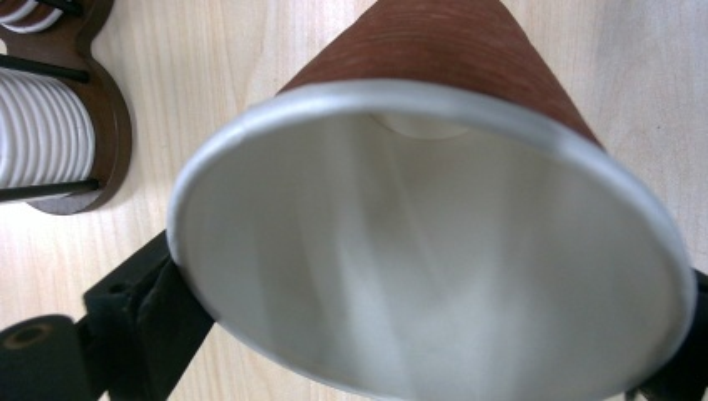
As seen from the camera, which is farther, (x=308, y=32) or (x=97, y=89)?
(x=97, y=89)

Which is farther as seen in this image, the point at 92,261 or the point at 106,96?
the point at 92,261

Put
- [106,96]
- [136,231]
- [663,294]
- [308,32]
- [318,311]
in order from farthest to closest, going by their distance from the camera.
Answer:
1. [136,231]
2. [106,96]
3. [308,32]
4. [318,311]
5. [663,294]

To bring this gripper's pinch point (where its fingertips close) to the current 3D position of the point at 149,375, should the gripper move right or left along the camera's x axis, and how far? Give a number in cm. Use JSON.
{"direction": "left", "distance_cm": 4.4}

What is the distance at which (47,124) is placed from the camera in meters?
0.192

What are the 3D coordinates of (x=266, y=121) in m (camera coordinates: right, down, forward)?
(-0.011, -0.010, 0.044)

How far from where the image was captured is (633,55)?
157 mm

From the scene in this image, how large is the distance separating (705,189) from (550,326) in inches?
5.58

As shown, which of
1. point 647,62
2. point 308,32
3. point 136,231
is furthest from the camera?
point 136,231

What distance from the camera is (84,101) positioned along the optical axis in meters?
0.216

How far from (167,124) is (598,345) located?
232 millimetres

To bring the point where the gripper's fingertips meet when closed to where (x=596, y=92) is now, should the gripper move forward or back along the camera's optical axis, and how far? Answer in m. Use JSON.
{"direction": "forward", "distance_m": 0.049}

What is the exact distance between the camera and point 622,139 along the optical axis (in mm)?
162

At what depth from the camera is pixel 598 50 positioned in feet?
0.526

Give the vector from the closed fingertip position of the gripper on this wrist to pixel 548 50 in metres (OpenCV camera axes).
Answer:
(0.080, -0.076, 0.052)

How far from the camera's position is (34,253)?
260 mm

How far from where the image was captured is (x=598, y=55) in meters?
0.161

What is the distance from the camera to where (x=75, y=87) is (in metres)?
0.215

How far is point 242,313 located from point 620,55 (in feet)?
0.607

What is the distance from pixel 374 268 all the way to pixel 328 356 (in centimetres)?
2.5

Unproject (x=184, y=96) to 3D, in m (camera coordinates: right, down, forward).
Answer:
(-0.101, -0.062, 0.214)

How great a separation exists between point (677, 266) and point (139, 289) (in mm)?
81

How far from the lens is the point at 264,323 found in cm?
8.5

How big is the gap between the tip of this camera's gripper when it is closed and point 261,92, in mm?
127

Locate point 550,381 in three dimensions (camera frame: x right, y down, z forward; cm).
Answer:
(4.1, 3.8, 7.5)

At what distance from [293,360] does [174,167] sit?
17.5 centimetres

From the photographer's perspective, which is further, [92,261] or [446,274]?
[92,261]
